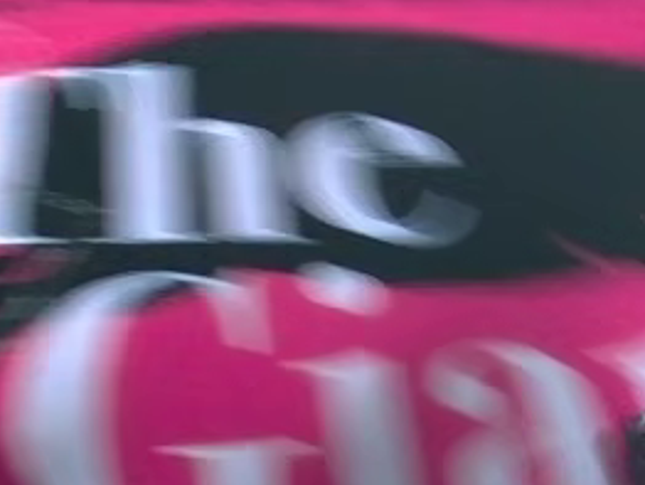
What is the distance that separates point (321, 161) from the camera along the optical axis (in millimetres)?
142

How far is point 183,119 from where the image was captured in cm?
14.4

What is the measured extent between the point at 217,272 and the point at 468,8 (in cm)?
6.7

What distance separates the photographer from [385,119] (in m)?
0.14

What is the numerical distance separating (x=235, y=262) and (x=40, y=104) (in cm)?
3.4

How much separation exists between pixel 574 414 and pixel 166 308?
0.05m

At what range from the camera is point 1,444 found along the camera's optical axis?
0.10 metres

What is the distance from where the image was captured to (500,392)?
0.359 ft

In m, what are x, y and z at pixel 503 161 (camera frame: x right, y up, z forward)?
(0.025, 0.011, 0.140)

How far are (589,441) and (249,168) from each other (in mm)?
58

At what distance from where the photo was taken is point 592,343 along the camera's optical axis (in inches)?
4.82

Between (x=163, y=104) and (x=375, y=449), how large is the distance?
0.183 feet

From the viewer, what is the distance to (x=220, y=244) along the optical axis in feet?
0.41

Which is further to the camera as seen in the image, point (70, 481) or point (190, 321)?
point (190, 321)

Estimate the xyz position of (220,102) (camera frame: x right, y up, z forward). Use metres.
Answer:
(-0.014, 0.019, 0.133)

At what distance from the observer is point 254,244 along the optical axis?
0.412ft

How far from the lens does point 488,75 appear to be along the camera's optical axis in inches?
5.96

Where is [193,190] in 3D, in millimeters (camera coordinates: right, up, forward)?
(-17, 7, 131)
